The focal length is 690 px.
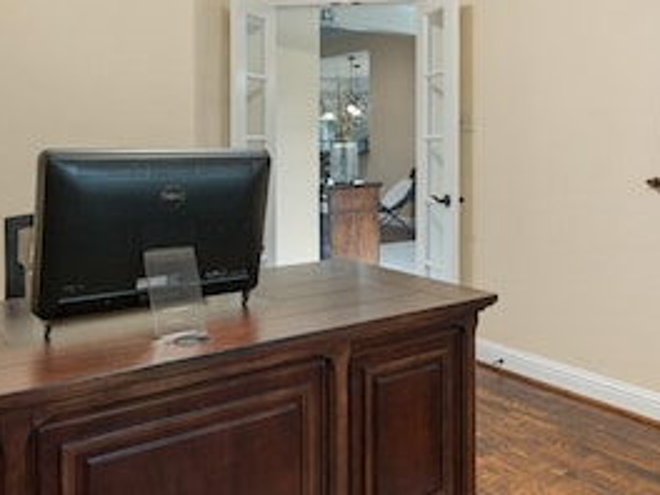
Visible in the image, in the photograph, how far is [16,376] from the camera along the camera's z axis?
1371 millimetres

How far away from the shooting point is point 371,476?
6.13ft

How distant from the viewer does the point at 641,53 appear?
3086 millimetres

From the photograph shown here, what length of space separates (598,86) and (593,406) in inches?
61.5

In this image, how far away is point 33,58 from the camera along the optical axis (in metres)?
3.18

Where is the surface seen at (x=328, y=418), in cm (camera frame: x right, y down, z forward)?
(0, 42, 176)

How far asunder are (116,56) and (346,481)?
8.17 feet

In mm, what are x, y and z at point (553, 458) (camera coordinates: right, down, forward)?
(912, 844, 2854)

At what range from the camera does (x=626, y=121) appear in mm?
3193

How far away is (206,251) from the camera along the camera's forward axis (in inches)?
67.4

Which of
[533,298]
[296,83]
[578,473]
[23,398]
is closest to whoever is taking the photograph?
[23,398]

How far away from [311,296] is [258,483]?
0.55 metres

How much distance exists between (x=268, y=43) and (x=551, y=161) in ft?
6.06

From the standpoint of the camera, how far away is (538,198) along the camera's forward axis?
12.0ft

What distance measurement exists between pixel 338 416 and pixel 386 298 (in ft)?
1.23

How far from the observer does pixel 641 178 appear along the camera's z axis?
3.16 meters

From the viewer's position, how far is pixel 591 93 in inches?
131

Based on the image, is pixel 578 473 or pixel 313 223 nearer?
pixel 578 473

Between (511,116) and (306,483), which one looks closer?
(306,483)

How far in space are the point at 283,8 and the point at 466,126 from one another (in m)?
1.39

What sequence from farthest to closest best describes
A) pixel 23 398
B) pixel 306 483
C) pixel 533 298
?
1. pixel 533 298
2. pixel 306 483
3. pixel 23 398

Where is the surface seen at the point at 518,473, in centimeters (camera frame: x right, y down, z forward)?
(74, 87, 274)

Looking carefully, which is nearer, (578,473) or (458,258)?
(578,473)
